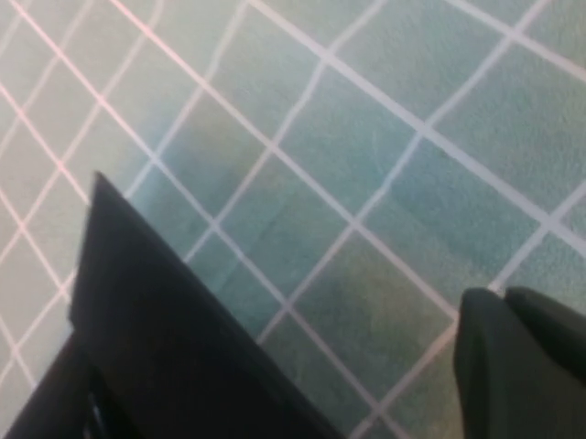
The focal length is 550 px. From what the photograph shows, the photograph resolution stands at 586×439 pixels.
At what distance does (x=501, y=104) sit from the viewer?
0.184 metres

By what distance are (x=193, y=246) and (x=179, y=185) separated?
1.16 inches

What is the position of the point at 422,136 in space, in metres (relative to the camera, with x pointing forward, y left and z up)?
(0.194, -0.046, 0.033)

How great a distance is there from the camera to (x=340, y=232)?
20.4 centimetres

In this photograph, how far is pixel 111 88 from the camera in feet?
0.893

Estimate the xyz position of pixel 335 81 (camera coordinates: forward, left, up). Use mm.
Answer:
(214, -17, 57)

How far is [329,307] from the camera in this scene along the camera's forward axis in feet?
0.657

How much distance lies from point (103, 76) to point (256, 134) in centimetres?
9.9

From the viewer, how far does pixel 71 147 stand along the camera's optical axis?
0.911 ft

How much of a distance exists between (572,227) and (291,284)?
0.096 metres

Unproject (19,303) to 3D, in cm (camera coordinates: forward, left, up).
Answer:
(28.1, 13.6, -3.6)

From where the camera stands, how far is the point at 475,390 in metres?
0.105

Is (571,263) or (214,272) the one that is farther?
(214,272)

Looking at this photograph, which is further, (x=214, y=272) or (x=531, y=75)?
(x=214, y=272)

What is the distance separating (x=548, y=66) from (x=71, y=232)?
8.51 inches

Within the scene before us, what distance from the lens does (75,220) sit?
10.65 inches

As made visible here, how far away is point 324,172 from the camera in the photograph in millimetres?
211

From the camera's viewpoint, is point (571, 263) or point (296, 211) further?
point (296, 211)

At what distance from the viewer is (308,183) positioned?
214 millimetres

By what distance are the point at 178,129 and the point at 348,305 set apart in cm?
11.3

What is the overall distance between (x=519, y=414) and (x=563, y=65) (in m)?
0.143
